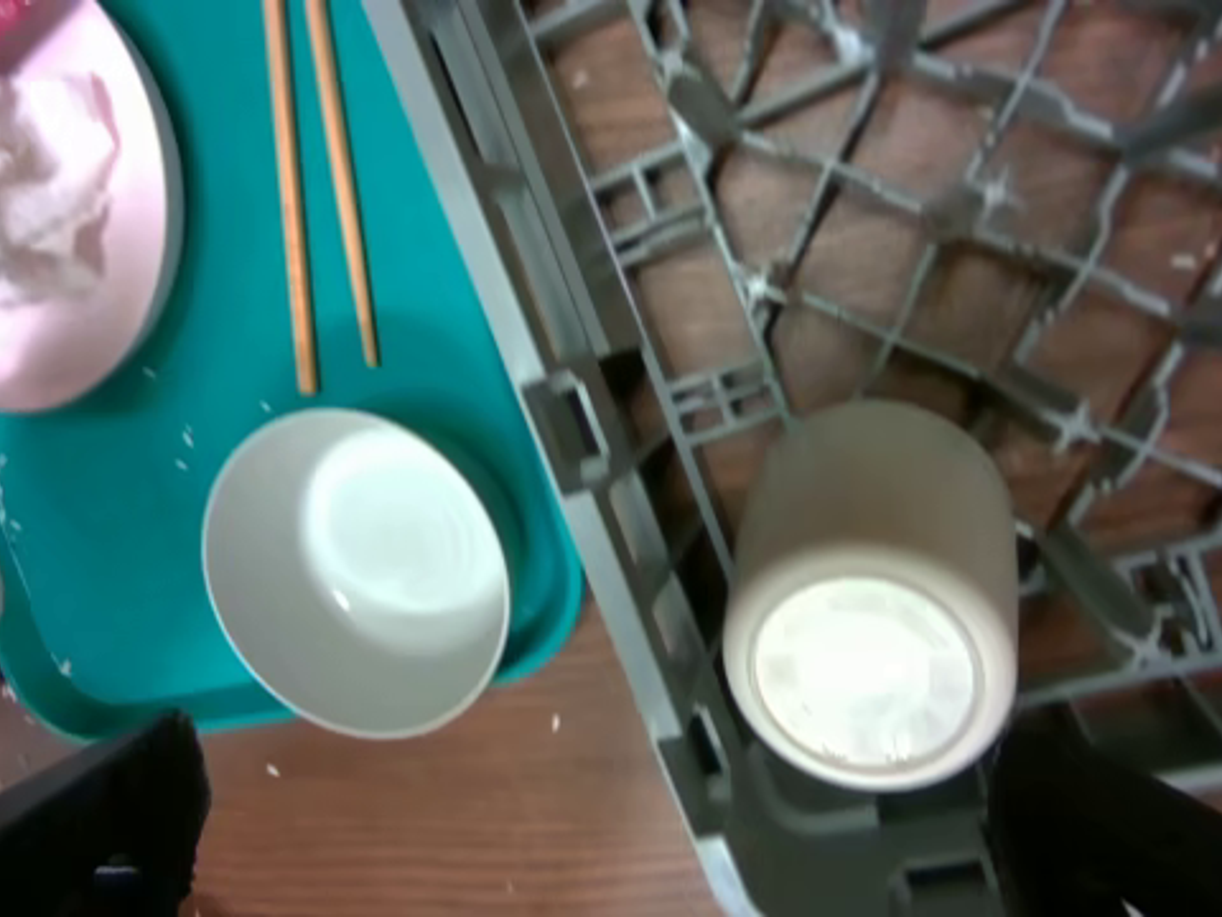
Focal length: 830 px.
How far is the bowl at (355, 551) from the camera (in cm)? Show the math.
Actual size ≈ 11.1 cm
Edge pixels: (204, 574), (507, 574)
Size in the image = 507 - 204 = 303 px
Depth = focal length · actual size / size in the image = 830 · 11.1 / 303 = 30.4 cm
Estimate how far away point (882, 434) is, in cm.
20.8
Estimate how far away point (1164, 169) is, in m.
0.233
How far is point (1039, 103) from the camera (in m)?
0.226
